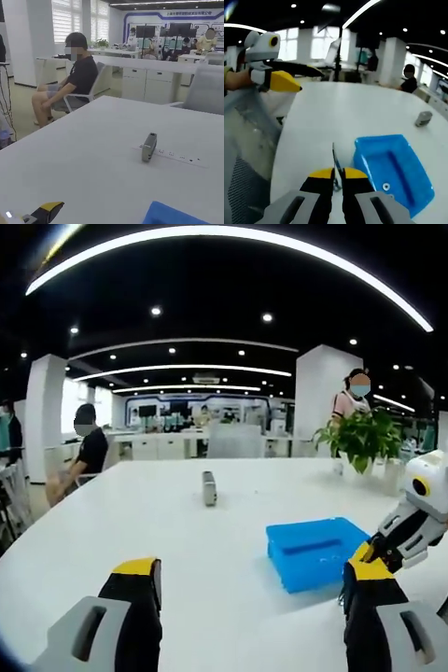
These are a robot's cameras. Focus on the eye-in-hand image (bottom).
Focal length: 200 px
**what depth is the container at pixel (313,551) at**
296mm

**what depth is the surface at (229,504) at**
533mm

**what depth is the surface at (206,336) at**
3337mm

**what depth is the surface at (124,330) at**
2732mm

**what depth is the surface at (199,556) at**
308mm

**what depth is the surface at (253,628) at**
155mm

